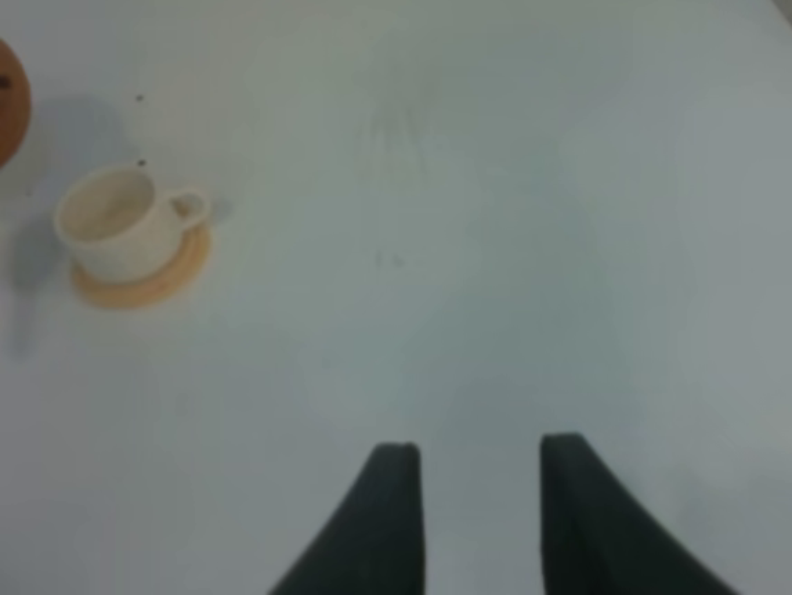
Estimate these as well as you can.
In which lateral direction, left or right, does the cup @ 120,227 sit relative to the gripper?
left

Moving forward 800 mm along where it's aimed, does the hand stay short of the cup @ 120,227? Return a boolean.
false

